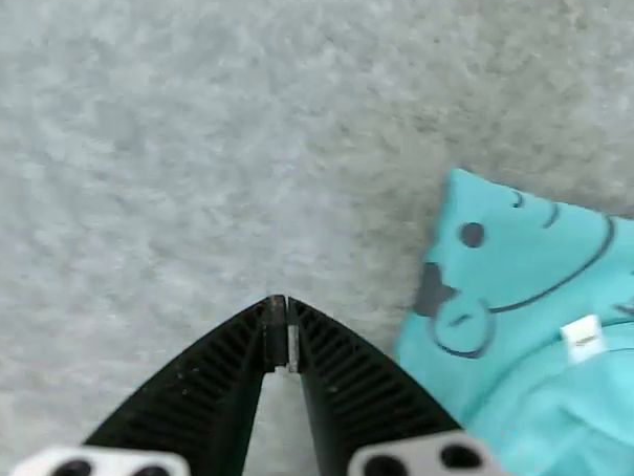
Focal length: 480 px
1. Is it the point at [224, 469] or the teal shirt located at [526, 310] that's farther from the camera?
the teal shirt located at [526, 310]
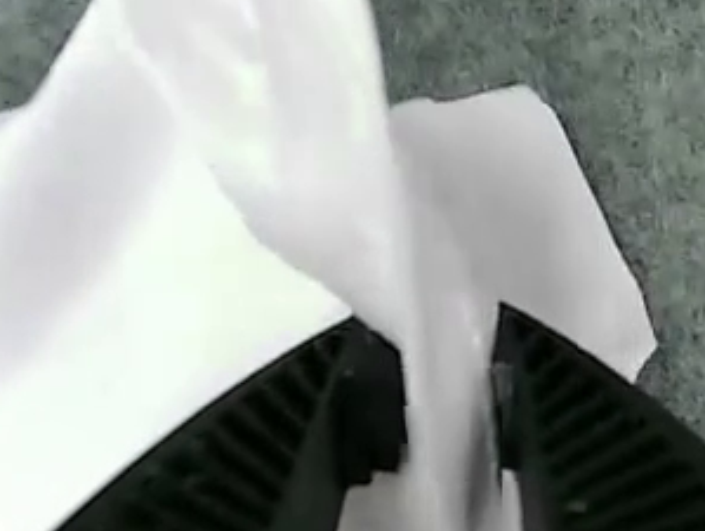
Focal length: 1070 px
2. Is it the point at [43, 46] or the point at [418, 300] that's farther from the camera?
the point at [43, 46]
